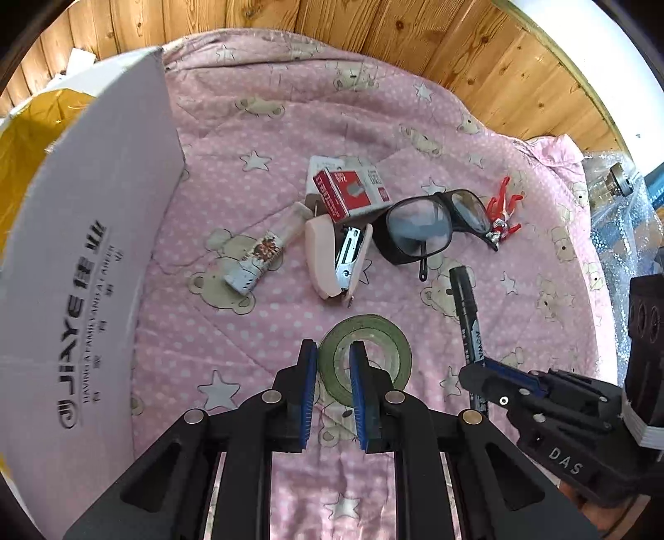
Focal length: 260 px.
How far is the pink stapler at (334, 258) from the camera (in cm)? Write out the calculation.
Physical span: about 4.1 cm
Opposite edges: (305, 250), (363, 266)
Apparent span = sqrt((363 - 305)^2 + (266 - 250)^2) = 60 px
Distance from the camera = focal length * physical span / apparent span = 260 * 4.1 / 60 = 17.8 cm
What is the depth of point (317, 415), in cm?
15.4
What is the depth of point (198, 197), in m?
0.181
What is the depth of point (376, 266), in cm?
19.7
